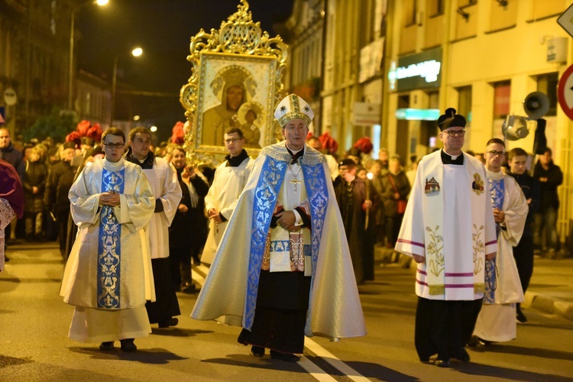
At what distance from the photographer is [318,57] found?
2093 inches

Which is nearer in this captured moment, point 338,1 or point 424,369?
point 424,369

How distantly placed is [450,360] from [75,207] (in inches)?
137

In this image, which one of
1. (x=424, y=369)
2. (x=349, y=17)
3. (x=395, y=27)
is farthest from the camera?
(x=349, y=17)

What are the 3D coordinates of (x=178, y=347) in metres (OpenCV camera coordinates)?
(-0.96, 1.38, 9.34)

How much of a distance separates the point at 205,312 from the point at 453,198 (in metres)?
2.30

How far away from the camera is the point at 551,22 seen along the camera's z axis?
20.5 meters

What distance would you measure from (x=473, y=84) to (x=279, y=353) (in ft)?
55.6

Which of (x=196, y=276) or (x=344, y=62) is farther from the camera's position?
(x=344, y=62)

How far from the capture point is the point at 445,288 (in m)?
8.87

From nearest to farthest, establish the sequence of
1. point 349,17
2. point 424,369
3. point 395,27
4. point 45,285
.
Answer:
point 424,369
point 45,285
point 395,27
point 349,17

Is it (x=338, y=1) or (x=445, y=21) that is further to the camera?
(x=338, y=1)

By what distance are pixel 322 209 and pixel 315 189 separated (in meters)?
0.18

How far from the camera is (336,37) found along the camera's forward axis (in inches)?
1737

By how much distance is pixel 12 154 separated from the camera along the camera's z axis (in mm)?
17391

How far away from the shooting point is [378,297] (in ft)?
45.2

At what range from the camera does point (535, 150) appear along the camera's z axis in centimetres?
1437

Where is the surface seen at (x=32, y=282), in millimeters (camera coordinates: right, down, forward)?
(-3341, 1201, 13875)

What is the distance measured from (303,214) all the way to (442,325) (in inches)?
59.2

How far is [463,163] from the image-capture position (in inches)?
355

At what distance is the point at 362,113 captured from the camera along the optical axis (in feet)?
88.4

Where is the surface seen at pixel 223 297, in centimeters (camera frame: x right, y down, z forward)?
(-53, 90, 892)

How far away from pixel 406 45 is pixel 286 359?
22.9m
